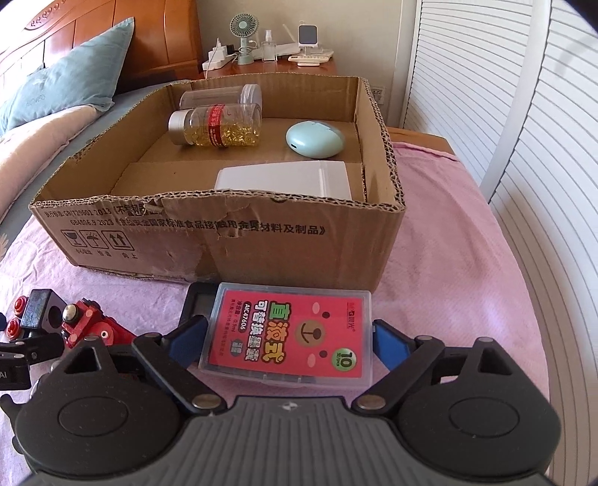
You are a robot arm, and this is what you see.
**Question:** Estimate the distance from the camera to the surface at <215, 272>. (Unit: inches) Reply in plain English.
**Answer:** Estimated at 6.6 inches.

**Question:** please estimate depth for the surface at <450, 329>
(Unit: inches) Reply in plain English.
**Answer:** It's 6.1 inches away.

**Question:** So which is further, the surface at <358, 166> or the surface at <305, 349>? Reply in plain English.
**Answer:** The surface at <358, 166> is the more distant one.

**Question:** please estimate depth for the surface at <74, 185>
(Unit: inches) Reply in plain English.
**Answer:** Maybe 7.2 inches.

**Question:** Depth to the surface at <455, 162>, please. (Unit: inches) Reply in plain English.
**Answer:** 11.0 inches, roughly.

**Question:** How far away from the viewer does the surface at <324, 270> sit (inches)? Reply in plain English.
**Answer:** Estimated at 5.9 inches.

